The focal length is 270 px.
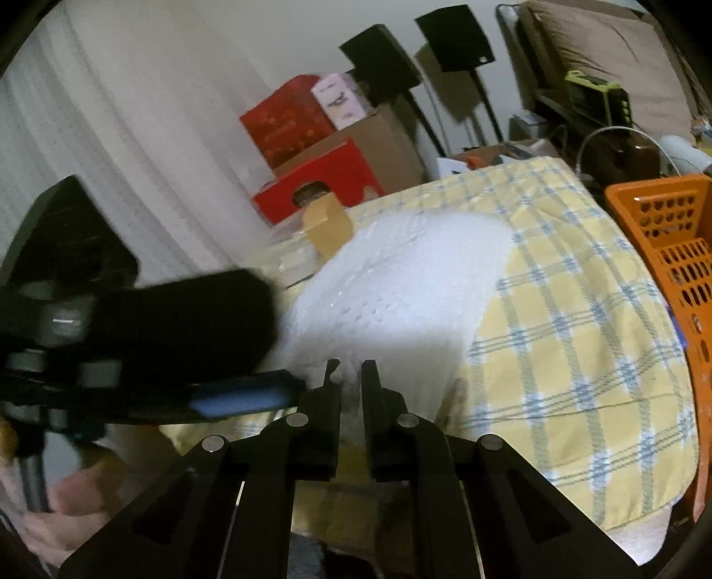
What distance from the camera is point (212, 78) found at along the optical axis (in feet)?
1.90

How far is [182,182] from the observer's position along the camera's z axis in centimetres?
49.6

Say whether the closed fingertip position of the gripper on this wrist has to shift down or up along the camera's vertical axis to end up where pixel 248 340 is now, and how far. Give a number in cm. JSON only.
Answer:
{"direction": "up", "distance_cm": 2.9}

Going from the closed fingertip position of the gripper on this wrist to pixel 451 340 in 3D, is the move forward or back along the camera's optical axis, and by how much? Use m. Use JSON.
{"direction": "forward", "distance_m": 0.028}

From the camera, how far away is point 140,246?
45.3cm

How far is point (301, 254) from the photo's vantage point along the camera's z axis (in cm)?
39.1

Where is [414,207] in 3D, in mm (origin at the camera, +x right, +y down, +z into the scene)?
(79, -106, 311)

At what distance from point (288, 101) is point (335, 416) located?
2.570 feet

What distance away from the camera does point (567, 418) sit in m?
0.09

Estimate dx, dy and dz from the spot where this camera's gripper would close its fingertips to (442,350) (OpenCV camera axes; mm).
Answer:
(55, -4, 24)

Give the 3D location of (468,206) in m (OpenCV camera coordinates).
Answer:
(0.126, -0.094, 0.258)

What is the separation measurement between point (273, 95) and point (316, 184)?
0.31m

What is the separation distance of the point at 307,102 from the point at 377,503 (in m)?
0.81

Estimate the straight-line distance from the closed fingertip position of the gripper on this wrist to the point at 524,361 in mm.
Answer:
99

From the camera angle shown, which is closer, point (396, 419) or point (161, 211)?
point (396, 419)

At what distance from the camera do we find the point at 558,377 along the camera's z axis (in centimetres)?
11.0

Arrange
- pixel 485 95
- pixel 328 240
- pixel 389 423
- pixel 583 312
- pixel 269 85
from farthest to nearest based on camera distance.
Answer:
pixel 269 85 > pixel 485 95 > pixel 328 240 > pixel 583 312 > pixel 389 423

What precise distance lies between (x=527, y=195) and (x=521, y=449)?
0.23 meters

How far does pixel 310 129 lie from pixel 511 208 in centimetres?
62.5

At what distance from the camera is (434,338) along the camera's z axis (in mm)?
157

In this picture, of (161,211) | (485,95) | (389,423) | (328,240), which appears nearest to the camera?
(389,423)

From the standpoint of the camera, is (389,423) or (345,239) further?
(345,239)

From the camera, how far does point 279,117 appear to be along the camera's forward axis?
631mm

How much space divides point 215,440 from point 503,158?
729 mm

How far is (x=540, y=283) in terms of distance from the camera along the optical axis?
6.11 inches

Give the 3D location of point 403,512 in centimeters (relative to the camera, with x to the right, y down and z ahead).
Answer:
(2.7, 10.8, 10.3)

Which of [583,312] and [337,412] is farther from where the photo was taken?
[583,312]
